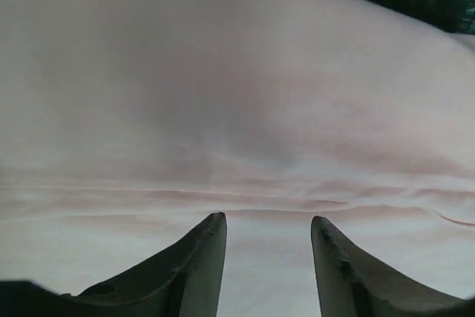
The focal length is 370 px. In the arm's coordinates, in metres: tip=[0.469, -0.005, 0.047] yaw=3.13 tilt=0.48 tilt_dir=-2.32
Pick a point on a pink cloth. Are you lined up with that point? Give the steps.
Pink cloth: at (155, 87)
Where the gripper would land: (245, 183)
Offset right in the picture ≈ -0.035 m
Offset up in the picture ≈ 0.050 m
Picture right, in the arm's axes = (cos(yaw), sin(yaw)) = (cos(3.13), sin(3.13)) = (-1.000, 0.012)
Picture up, in the arm's axes = (-sin(yaw), cos(yaw)) = (-0.012, -1.000)
Move = offset right × picture right + offset up × picture up = -0.035 × (-1.000, 0.012) + 0.050 × (-0.012, -1.000) = (0.034, -0.050) m
Target = tip + move = (0.469, -0.005) + (0.034, -0.050) = (0.503, -0.055) m
Length of the move = √(0.034² + (-0.050)²) = 0.060 m
Lined up (within 0.02 m)? 0.060 ≥ 0.02, so no
